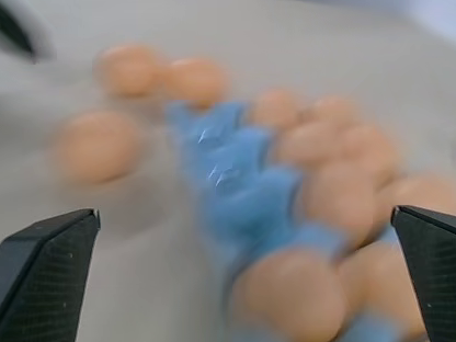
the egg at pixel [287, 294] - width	4.3 cm
